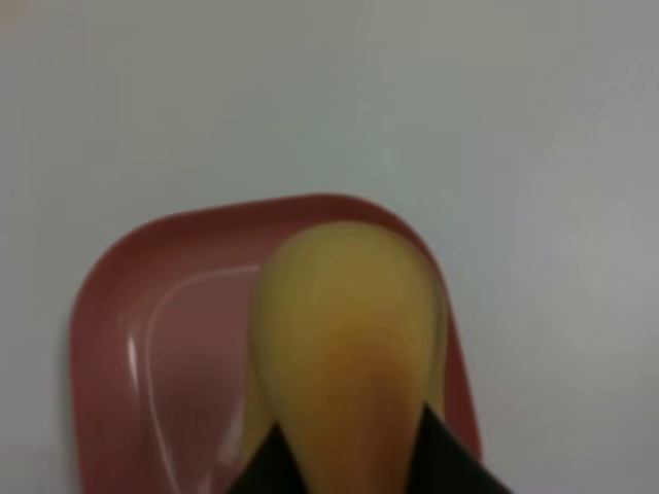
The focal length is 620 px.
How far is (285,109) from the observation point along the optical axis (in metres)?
0.24

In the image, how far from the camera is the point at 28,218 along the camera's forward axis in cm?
22.9

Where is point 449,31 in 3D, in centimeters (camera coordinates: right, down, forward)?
(4.8, -8.5, 25.1)

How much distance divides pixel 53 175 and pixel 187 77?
6.2cm

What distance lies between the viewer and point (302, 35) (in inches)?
9.67

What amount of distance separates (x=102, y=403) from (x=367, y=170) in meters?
0.12

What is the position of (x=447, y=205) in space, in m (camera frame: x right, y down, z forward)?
(0.044, -0.014, 0.231)

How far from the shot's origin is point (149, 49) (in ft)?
0.80

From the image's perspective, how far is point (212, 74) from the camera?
9.54 inches

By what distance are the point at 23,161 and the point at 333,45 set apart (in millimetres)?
124

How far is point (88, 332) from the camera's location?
0.22 m

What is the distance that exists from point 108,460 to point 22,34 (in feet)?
0.53

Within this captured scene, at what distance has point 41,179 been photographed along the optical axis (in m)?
0.23

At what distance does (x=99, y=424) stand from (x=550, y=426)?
0.497 feet

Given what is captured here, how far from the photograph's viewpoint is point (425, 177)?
0.23 m

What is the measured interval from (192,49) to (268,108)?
0.04m

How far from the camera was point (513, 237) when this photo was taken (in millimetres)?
227

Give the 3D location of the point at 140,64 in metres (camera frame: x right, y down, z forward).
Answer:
(-0.072, -0.069, 0.242)
